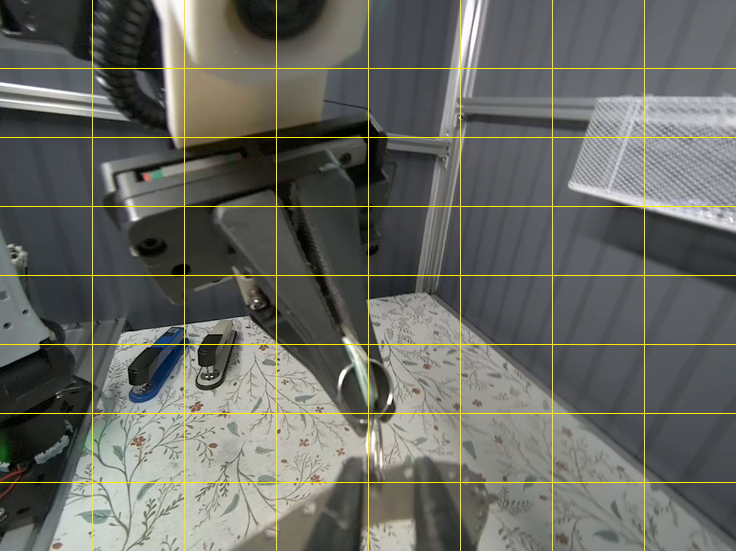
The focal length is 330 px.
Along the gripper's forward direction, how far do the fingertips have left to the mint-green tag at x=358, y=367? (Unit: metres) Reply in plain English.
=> Only counting the approach direction, the mint-green tag at x=358, y=367 is forward of the fingertip plane by 0.020 m.
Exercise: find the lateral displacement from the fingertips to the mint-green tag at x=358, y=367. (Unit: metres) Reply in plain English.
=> Relative to the jaws, the side-to-side position of the mint-green tag at x=358, y=367 is 0.008 m left.
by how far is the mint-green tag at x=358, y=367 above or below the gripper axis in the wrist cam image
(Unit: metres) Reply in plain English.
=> From the hand camera's perspective, the mint-green tag at x=358, y=367 is offset from the gripper centerline by 0.020 m up.
